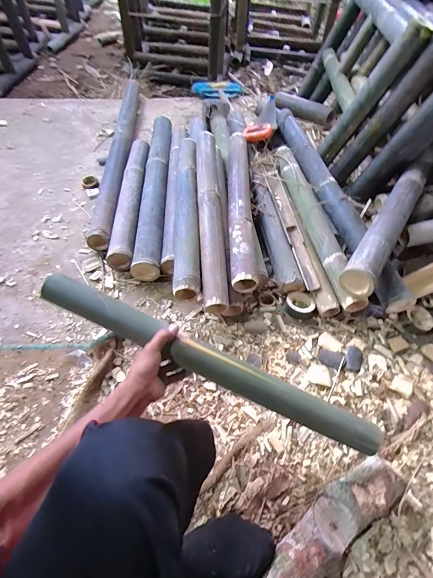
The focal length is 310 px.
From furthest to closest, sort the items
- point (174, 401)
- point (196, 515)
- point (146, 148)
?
1. point (146, 148)
2. point (174, 401)
3. point (196, 515)

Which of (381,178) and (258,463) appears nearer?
(258,463)

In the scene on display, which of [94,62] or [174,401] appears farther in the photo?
[94,62]

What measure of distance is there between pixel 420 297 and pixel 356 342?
22.6 cm

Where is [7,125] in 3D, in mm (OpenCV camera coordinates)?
(-841, -658, 1251)

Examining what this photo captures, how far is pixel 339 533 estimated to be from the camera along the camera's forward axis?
0.552 m

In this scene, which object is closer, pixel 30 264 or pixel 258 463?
pixel 258 463

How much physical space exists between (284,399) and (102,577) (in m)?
0.395

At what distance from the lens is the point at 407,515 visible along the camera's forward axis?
1.947ft

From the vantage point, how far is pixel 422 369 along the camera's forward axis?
2.515ft

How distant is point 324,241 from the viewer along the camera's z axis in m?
0.875

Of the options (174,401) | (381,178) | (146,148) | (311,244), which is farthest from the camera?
(146,148)

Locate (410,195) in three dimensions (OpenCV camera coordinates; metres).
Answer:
(0.549, -0.265, 0.879)

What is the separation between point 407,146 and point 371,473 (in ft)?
3.045

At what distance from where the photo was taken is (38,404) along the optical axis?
0.682 m

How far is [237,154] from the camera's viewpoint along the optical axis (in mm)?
1029

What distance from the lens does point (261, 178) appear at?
3.459ft

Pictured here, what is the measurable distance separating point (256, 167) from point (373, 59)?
55.3 centimetres

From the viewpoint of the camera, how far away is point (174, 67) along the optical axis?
2.089 metres

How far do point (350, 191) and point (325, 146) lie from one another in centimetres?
18.7

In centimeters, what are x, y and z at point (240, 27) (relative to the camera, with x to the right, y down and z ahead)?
(16.8, -181.8, 216.4)

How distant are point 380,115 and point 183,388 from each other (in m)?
1.019

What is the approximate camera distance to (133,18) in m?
2.012
